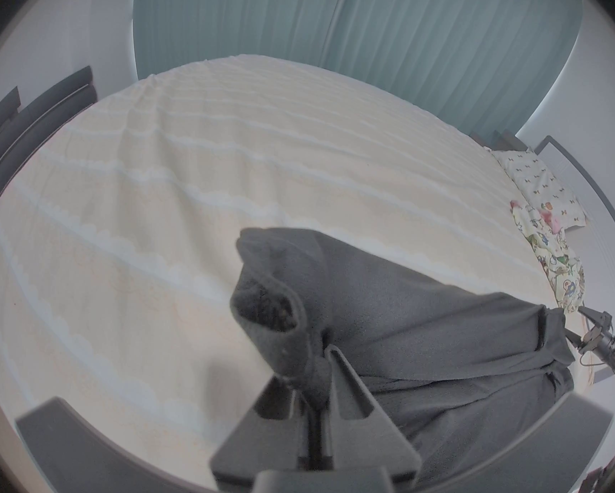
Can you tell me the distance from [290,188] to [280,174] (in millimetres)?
23

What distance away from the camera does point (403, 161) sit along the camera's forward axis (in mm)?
271

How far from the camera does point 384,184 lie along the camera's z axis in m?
0.215

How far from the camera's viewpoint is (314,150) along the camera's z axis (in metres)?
0.218

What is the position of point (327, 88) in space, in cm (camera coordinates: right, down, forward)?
(5.7, -47.1, 45.3)

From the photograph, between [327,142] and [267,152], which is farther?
[327,142]

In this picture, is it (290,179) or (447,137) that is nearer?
(290,179)

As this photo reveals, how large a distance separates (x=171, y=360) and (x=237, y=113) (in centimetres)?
31.0

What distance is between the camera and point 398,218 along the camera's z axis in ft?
0.610

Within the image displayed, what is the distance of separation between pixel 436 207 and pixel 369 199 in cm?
11.7

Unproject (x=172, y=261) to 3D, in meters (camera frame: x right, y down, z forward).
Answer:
(-0.090, 0.010, 0.108)

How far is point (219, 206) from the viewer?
0.141 meters

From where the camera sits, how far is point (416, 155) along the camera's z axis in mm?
306

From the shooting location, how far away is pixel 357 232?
161 mm

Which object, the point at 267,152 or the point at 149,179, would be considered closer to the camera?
the point at 149,179

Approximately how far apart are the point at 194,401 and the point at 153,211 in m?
0.137

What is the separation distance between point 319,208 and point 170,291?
13.2cm

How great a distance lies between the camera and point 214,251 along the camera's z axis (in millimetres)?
120

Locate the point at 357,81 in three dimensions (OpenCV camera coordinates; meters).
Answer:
(0.240, -0.823, 0.725)

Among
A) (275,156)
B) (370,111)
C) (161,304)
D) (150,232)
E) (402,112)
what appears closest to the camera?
(161,304)

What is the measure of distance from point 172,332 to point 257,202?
11.4cm

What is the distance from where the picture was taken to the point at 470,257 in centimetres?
18.7

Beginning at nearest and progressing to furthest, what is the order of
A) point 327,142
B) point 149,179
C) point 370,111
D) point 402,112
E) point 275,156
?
point 149,179 → point 275,156 → point 327,142 → point 370,111 → point 402,112
